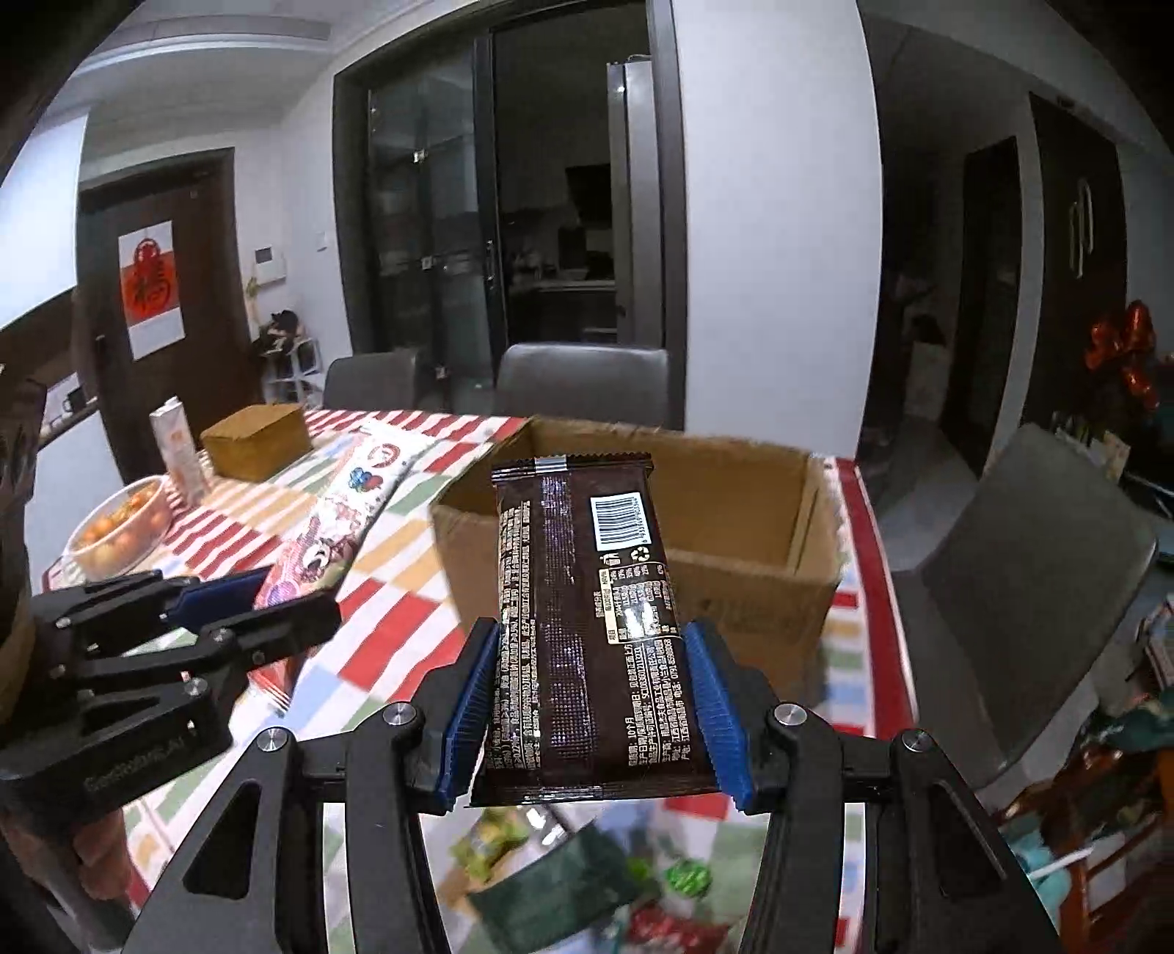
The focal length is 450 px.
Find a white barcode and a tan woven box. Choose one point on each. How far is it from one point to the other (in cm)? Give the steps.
White barcode: pixel (618, 522), depth ≈ 14.1 cm
Tan woven box: pixel (257, 441), depth ≈ 63.8 cm
Gap across the image ≈ 61.6 cm
Depth gap = 63.8 − 14.1 = 49.7 cm
Total distance = √(gap across the image² + depth gap²) = √(61.6² + 49.7²) = 79.1 cm
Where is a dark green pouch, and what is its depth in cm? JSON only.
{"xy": [551, 874], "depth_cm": 17.9}
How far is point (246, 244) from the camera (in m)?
1.53
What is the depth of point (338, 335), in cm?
187.7
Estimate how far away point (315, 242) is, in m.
1.64
